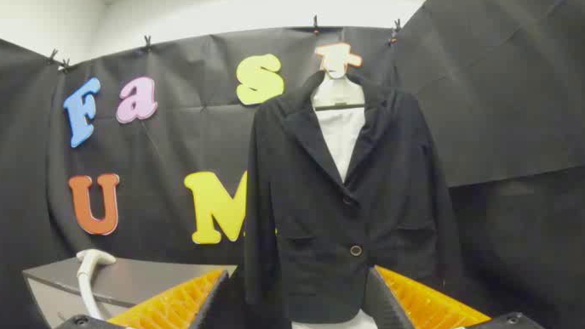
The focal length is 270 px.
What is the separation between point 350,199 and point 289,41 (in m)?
0.908

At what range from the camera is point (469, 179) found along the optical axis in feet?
2.138

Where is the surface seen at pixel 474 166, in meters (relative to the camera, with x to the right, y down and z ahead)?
(0.496, 0.006, 0.630)

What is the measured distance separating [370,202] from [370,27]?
100.0cm

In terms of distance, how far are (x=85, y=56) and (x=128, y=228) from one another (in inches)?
50.36

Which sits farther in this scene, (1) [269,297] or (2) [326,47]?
(2) [326,47]

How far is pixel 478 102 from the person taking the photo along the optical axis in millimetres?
588

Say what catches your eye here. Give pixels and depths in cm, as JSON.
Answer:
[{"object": "black blazer", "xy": [346, 204], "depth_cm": 53.6}, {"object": "grey table", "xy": [159, 274], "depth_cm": 57.1}]

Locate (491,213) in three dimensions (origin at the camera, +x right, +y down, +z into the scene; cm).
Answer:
(52.7, 15.2, 57.6)

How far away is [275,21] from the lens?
1205 mm

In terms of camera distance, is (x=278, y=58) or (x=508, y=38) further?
(x=278, y=58)

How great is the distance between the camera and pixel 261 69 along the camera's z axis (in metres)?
1.072

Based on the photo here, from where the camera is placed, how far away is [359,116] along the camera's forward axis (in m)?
0.599

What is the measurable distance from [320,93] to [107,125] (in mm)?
998

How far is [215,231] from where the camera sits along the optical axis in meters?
0.978

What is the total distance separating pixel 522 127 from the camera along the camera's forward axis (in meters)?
0.451

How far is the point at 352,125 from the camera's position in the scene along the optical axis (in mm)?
596
